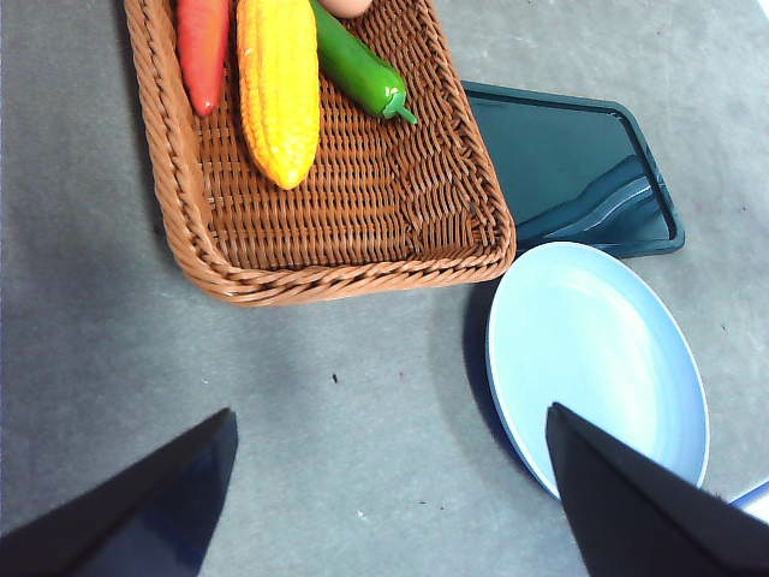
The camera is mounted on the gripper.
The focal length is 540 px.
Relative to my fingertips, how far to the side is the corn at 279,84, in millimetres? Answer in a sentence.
To line the gripper up with the corn at 279,84, it needs to move 64 mm left.
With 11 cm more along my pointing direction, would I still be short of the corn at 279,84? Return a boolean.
True
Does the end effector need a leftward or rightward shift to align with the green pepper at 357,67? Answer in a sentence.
From the hand's current position, the green pepper at 357,67 is to the left.
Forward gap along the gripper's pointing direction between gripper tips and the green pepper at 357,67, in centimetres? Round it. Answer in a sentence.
Moving straight along its axis, the tool tip reaches the level of the green pepper at 357,67 after 28 cm.
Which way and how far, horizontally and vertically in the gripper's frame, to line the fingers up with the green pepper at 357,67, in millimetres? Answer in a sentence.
In the end effector's frame, pointing the fingers straight at the green pepper at 357,67 calls for a shift of 25 mm left and 81 mm up.
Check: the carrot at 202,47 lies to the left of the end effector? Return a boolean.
True
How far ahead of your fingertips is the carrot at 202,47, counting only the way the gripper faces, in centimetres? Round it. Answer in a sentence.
The approach depth from the fingertips to the carrot at 202,47 is about 23 cm.
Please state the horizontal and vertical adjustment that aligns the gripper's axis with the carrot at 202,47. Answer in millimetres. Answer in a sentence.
The alignment correction needed for the carrot at 202,47 in the gripper's frame is 109 mm left and 90 mm up.
